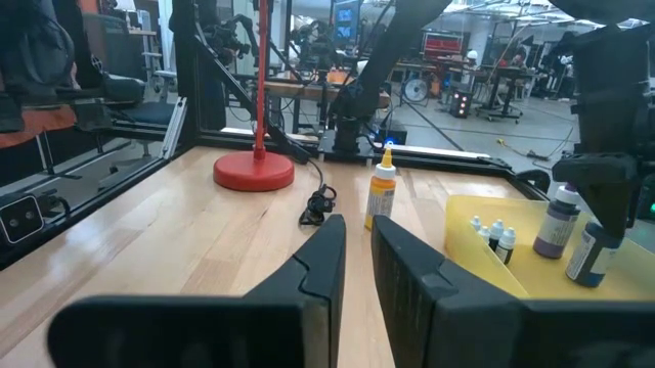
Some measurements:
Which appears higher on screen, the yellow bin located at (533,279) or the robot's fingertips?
the robot's fingertips
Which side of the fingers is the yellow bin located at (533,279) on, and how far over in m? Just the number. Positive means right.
0.240
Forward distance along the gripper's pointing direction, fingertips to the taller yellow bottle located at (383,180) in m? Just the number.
0.315
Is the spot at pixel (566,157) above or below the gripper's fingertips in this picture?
above
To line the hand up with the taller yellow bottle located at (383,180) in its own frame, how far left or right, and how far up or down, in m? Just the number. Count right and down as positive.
(0.061, 0.092)
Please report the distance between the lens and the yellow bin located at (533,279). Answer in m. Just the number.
0.402
